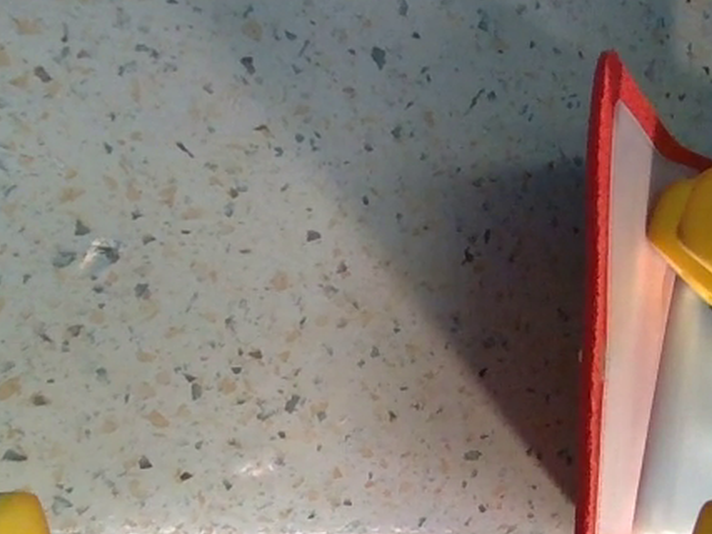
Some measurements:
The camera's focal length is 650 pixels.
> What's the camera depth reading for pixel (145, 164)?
12 cm.
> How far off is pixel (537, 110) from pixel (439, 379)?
7 cm.
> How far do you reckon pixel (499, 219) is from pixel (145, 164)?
8 cm.
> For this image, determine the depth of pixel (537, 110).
15 cm.
